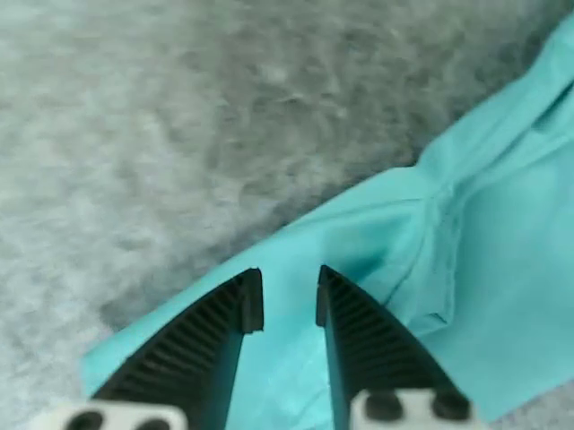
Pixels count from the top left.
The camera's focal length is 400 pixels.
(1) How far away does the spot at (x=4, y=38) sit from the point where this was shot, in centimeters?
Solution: 12.6 centimeters
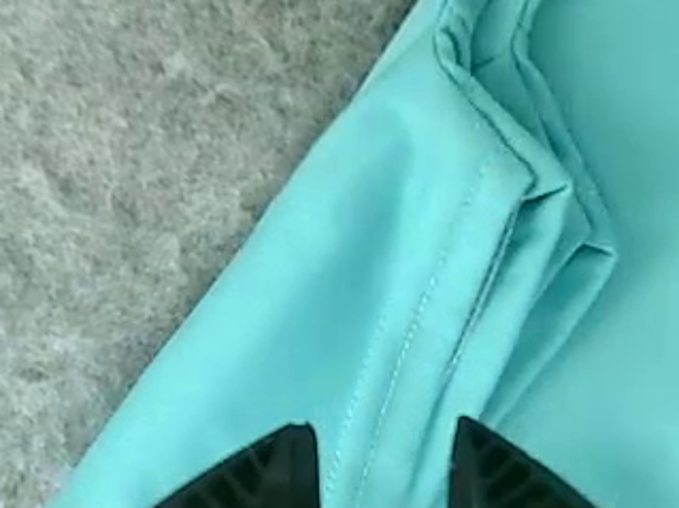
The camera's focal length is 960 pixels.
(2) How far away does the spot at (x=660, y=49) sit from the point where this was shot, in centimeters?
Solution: 20.0 centimeters
